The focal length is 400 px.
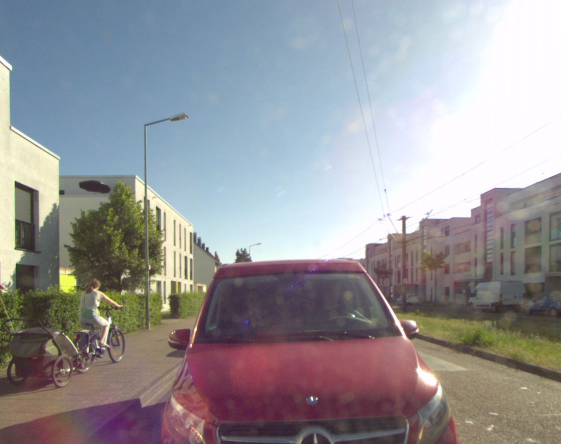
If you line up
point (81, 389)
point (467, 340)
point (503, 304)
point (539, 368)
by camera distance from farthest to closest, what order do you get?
point (503, 304) → point (467, 340) → point (539, 368) → point (81, 389)

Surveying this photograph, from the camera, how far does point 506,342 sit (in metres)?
9.75

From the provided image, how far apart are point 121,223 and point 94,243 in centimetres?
224

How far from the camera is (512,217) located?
43.3m

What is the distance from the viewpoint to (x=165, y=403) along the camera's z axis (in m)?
2.47

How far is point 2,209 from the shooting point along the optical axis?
1343 cm

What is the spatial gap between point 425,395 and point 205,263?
6094cm

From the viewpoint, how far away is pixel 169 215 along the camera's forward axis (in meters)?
34.8

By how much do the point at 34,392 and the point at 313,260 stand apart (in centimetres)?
6427

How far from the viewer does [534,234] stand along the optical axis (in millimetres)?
39665

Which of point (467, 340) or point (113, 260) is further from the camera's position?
point (113, 260)

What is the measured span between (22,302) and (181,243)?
98.4 ft

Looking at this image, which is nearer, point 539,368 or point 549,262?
point 539,368

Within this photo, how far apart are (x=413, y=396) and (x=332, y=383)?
499 mm

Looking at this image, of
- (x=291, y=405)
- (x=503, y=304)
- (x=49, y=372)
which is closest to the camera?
(x=291, y=405)

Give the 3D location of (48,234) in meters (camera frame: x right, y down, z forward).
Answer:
(-9.10, 0.56, 15.95)

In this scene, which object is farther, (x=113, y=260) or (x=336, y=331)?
(x=113, y=260)

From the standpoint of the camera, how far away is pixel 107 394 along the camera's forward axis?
240 inches

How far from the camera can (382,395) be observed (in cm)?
228

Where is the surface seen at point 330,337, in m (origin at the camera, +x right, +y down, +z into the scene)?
(0.43, 1.00, 3.36)

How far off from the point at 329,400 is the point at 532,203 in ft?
163

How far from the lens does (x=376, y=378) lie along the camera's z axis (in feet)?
8.13

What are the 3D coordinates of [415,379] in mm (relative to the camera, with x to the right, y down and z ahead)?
(884, 1024, 2495)
